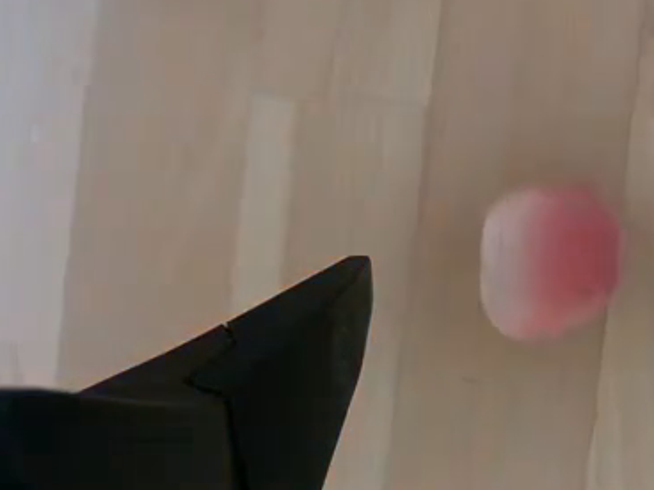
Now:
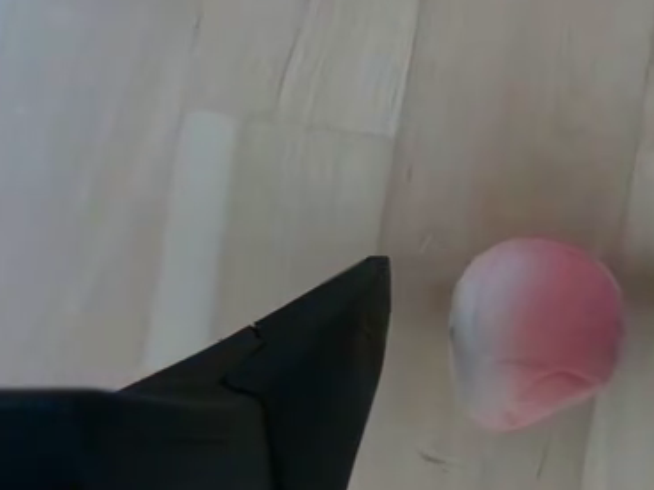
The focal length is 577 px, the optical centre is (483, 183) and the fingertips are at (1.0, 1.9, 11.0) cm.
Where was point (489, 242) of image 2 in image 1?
[510, 190]
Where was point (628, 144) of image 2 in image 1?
[626, 104]
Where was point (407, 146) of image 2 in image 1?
[438, 114]
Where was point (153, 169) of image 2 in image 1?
[229, 147]
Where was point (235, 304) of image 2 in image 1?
[302, 256]
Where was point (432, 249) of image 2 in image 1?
[465, 197]
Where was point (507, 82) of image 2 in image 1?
[520, 58]
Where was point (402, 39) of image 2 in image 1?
[430, 26]
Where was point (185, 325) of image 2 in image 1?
[261, 275]
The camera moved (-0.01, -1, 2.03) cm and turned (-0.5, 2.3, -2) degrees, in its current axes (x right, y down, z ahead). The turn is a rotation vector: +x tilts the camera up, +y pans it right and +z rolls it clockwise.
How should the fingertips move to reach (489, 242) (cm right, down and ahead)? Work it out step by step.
Same point in image 1: (510, 190)
Lens distortion: small
Corrected for the turn = (510, 190) rotated by (0.5, -2.3, 2) degrees = (487, 185)
Parallax in y = 185 - 242 = -57 px
Pixels from centre = 185 - 183 = 2 px
Depth = (focal length × move down - pixels from centre × move ahead) / parallax = (577 × (-1) - 2 × 2.03) / (-57) = (-577 - 4.06) / (-57) = -581.06 / (-57) = 10.2 cm
Right of the camera = (x - centre x) × depth / focal length = (489 - 483) × 10.2 / 577 = 0.1 cm
Down from the camera = (y - centre y) × depth / focal length = (242 - 183) × 10.2 / 577 = 1.0 cm
From the fingertips = (right, down, depth) - fingertips = (0.1, 1.0, 10.2) - (1.0, 1.9, 11.0) = (-0.9, -0.9, -0.8) cm
Between the fingers? maybe
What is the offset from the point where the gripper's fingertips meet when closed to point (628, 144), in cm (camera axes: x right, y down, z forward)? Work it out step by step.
Same point in image 1: (626, 104)
Lens distortion: small
Corrected for the turn = (626, 104) rotated by (0.5, -2.3, 2) degrees = (605, 104)
Parallax in y = 104 - 144 = -40 px
Pixels from centre = 104 - 183 = -79 px
Depth = (focal length × move down - pixels from centre × move ahead) / parallax = (577 × (-1) - (-79) × 2.03) / (-40) = (-577 - (-160.37)) / (-40) = -416.63 / (-40) = 10.4 cm
Right of the camera = (x - centre x) × depth / focal length = (628 - 483) × 10.4 / 577 = 2.6 cm
Down from the camera = (y - centre y) × depth / focal length = (144 - 183) × 10.4 / 577 = -0.7 cm
From the fingertips = (right, down, depth) - fingertips = (2.6, -0.7, 10.4) - (1.0, 1.9, 11.0) = (1.6, -2.6, -0.6) cm
Between the fingers? no
